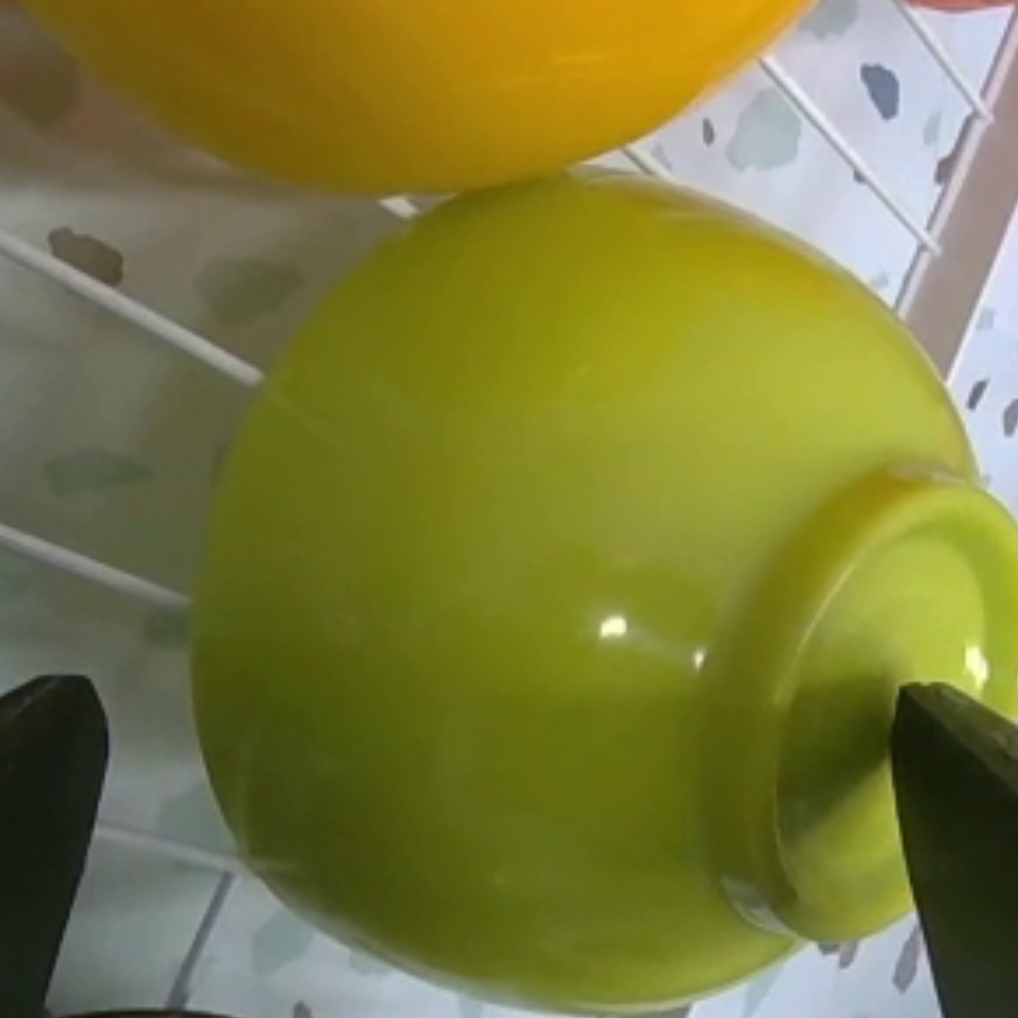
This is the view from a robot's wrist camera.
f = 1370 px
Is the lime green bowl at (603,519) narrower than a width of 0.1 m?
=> Yes.
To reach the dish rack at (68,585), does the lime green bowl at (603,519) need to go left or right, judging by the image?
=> Left.
